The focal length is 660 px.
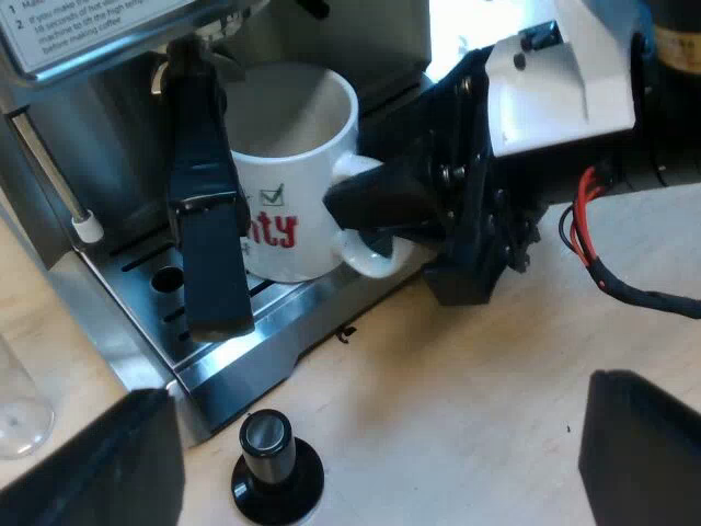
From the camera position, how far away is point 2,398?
339mm

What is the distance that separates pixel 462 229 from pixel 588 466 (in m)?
0.129

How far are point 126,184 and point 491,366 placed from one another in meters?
0.243

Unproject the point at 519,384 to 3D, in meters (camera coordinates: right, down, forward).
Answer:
(0.097, 0.063, 0.404)

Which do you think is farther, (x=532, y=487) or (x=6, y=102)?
(x=532, y=487)

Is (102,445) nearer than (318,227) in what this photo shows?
Yes

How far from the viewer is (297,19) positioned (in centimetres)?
40.4

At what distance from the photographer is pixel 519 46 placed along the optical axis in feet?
0.820

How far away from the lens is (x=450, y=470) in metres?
0.370

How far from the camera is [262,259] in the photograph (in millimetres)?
364

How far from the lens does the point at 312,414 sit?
391 mm

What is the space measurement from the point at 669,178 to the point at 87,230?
0.284m

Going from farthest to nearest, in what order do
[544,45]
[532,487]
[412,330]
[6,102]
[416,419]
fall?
[412,330] → [416,419] → [532,487] → [544,45] → [6,102]

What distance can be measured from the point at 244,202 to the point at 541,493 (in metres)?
0.237

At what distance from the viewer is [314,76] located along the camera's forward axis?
0.348 m

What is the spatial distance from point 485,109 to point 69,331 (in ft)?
1.009

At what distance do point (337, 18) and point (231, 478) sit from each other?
0.289m

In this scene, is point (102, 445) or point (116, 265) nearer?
point (102, 445)

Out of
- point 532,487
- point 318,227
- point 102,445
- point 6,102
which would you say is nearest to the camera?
point 102,445

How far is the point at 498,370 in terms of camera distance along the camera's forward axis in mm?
409

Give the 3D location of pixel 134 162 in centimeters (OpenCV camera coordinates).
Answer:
(-12.8, -6.7, 38.1)

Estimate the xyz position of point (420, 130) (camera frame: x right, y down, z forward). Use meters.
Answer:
(0.026, -0.064, 0.285)

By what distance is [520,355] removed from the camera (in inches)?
16.38
